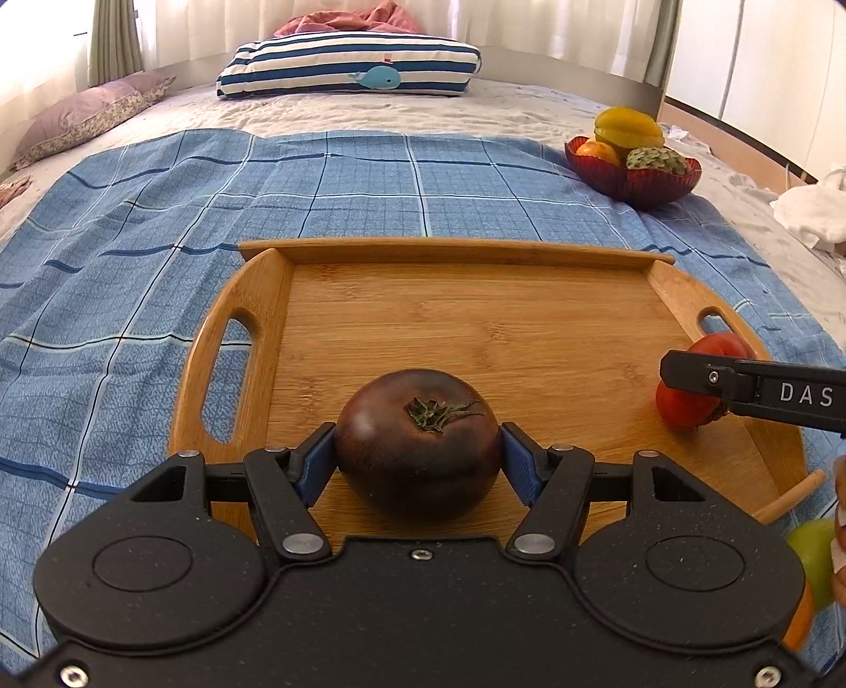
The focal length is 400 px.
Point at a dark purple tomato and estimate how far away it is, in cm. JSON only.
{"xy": [418, 455], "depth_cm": 11.9}
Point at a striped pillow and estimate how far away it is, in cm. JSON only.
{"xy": [349, 66], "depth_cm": 81.9}
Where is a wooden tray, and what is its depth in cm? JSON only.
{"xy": [450, 250], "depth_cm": 28.3}
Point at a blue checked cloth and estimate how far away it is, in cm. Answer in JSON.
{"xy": [159, 238], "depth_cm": 28.6}
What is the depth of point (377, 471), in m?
0.120
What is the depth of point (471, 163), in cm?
47.9
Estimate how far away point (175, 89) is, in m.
1.136
